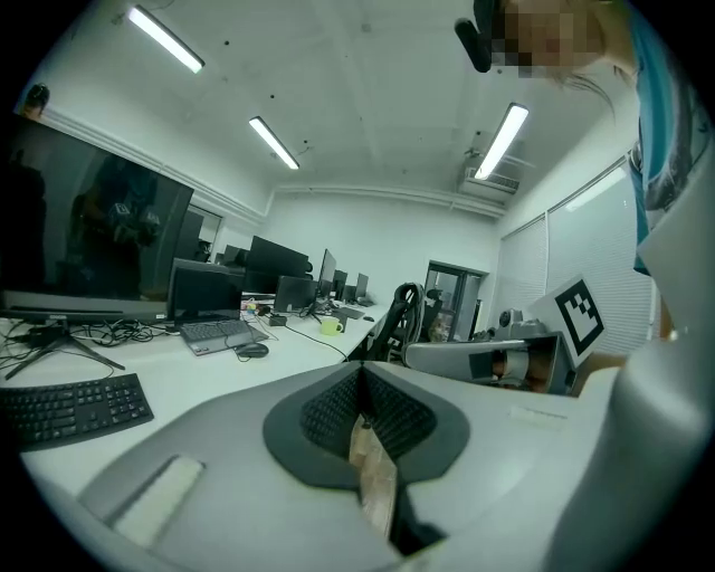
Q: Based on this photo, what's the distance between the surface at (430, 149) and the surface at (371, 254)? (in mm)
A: 2085 millimetres.
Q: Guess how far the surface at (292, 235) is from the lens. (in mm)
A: 3458 millimetres.
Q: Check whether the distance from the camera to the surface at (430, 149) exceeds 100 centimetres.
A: Yes.
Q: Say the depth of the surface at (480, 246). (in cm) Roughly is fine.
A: 272 centimetres.
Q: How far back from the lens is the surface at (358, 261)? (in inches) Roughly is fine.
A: 124 inches.
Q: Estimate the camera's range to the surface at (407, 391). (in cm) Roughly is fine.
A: 6 centimetres.
